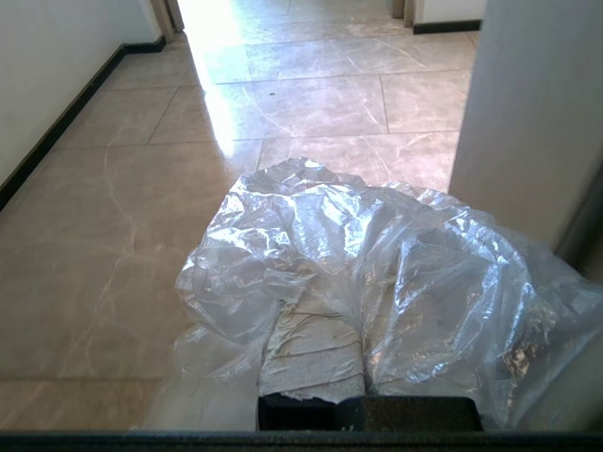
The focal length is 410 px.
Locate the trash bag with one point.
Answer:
(359, 263)

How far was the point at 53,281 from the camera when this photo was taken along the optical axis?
1012mm

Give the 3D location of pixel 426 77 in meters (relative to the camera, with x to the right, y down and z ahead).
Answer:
(0.478, -0.567, 1.551)

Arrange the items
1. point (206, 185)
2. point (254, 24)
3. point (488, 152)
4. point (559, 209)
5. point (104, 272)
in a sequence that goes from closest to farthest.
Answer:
1. point (559, 209)
2. point (488, 152)
3. point (104, 272)
4. point (206, 185)
5. point (254, 24)

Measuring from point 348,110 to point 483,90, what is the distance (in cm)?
118.2

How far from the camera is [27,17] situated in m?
1.370

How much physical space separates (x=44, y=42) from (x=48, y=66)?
0.265 feet

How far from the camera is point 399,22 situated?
6.415 ft

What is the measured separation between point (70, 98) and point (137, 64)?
1.365ft

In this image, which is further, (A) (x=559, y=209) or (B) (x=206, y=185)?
(B) (x=206, y=185)

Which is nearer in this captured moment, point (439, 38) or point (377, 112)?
point (377, 112)

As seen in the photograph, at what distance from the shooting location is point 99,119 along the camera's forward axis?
1558 mm

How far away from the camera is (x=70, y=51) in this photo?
1577 millimetres

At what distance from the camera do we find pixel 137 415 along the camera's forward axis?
762 mm

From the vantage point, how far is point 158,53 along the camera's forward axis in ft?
6.387

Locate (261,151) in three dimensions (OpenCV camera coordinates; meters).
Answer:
(-0.128, -0.237, 1.312)

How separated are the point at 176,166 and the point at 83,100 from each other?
2.171 ft

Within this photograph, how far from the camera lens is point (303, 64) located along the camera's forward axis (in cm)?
171.8
